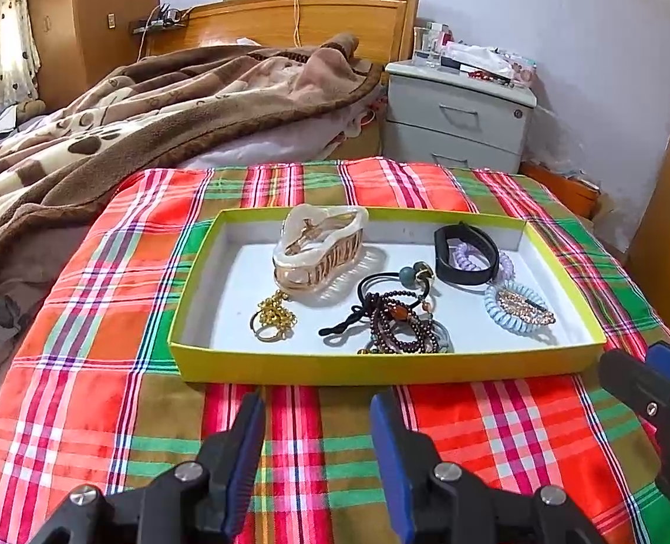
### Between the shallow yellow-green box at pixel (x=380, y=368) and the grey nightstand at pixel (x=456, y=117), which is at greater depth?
grey nightstand

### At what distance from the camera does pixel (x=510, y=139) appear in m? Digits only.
0.829

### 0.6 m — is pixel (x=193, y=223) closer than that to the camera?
yep

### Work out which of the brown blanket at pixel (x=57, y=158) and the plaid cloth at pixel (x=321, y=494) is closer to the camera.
plaid cloth

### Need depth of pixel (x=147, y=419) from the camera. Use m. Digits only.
0.174

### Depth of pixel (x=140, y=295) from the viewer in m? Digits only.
0.253

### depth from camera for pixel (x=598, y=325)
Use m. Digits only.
0.202

